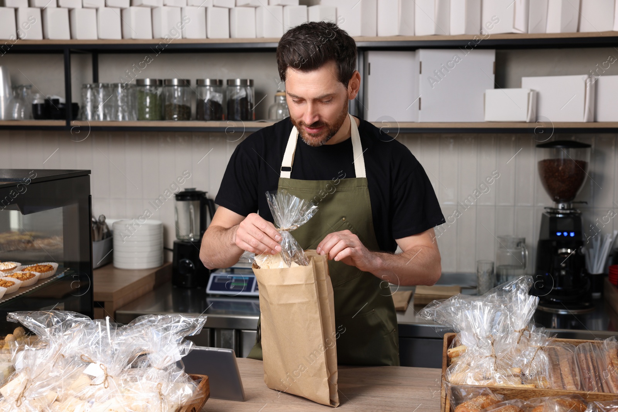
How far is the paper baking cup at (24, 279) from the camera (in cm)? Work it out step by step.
Opposite edges: (6, 276), (40, 275)
Actual span ≈ 8.5 cm
Span in pixels = √((40 − 6)² + (276 − 275)²) = 34 px
Focal length ≈ 550 px
Distance from the camera = focal length × actual span / span in pixels = 550 × 8.5 / 34 = 137.5 cm
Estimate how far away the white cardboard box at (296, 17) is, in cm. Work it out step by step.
Opposite edges: (286, 5), (286, 32)
Actual span ≈ 12.0 cm
Span in pixels = 32 − 5 = 27 px
Distance from the camera = focal length × actual span / span in pixels = 550 × 12.0 / 27 = 244.4 cm
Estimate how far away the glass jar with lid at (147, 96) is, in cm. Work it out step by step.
Opposite edges: (149, 78), (149, 120)
Actual span ≈ 20.4 cm
Span in pixels = 120 − 78 = 42 px
Distance from the camera = focal length × actual span / span in pixels = 550 × 20.4 / 42 = 267.1 cm
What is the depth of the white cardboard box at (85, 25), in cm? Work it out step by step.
Opposite edges: (83, 8), (83, 39)
Actual span ≈ 15.0 cm
Span in pixels = 39 − 8 = 31 px
Distance from the camera = focal length × actual span / span in pixels = 550 × 15.0 / 31 = 266.1 cm
